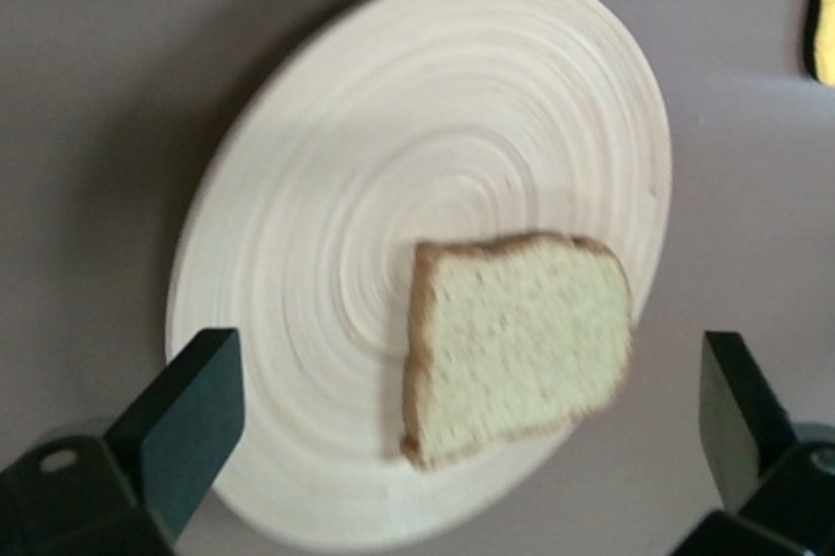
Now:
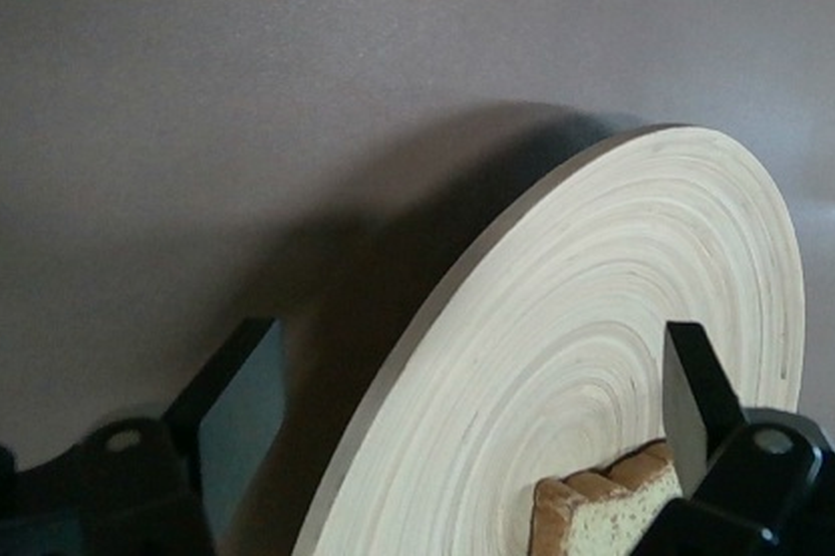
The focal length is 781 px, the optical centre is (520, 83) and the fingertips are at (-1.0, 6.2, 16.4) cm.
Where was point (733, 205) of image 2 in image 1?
[587, 42]
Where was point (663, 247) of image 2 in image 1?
[522, 71]
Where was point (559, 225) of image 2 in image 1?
[404, 34]
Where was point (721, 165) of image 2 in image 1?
[566, 5]
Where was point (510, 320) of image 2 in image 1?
[372, 104]
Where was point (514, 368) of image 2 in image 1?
[384, 145]
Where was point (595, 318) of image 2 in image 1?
[461, 120]
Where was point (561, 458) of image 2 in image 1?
[439, 227]
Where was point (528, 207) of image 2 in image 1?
[362, 11]
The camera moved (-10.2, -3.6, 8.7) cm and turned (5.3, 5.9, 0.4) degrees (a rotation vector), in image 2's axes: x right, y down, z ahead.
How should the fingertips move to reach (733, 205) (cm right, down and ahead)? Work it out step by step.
Same point in image 1: (587, 42)
Lens distortion: small
Corrected for the turn = (587, 42) rotated by (-5.3, -5.9, -0.4) degrees = (506, 114)
Disparity in x = 506 - 733 = -227 px
Pixels from centre = 506 - 520 = -14 px
Depth = (focal length × move right - pixels from centre × move ahead) / disparity = (781 × (-10.2) - (-14) × 8.7) / (-227) = (-7966.2 - (-121.8)) / (-227) = -7844.4 / (-227) = 34.6 cm
Right of the camera = (x - centre x) × depth / focal length = (733 - 520) × 34.6 / 781 = 9.4 cm
Down from the camera = (y - centre y) × depth / focal length = (205 - 83) × 34.6 / 781 = 5.4 cm
From the fingertips = (right, down, depth) - fingertips = (9.4, 5.4, 34.6) - (-1.0, 6.2, 16.4) = (10.4, -0.8, 18.2) cm
Between the fingers? no
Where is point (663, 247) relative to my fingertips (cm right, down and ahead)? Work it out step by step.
Same point in image 1: (522, 71)
Lens distortion: small
Corrected for the turn = (522, 71) rotated by (-5.3, -5.9, -0.4) degrees = (441, 144)
Disparity in x = 441 - 663 = -222 px
Pixels from centre = 441 - 520 = -79 px
Depth = (focal length × move right - pixels from centre × move ahead) / disparity = (781 × (-10.2) - (-79) × 8.7) / (-222) = (-7966.2 - (-687.3)) / (-222) = -7278.9 / (-222) = 32.8 cm
Right of the camera = (x - centre x) × depth / focal length = (663 - 520) × 32.8 / 781 = 6.0 cm
Down from the camera = (y - centre y) × depth / focal length = (247 - 83) × 32.8 / 781 = 6.9 cm
From the fingertips = (right, down, depth) - fingertips = (6.0, 6.9, 32.8) - (-1.0, 6.2, 16.4) = (7.0, 0.7, 16.4) cm
Between the fingers? no
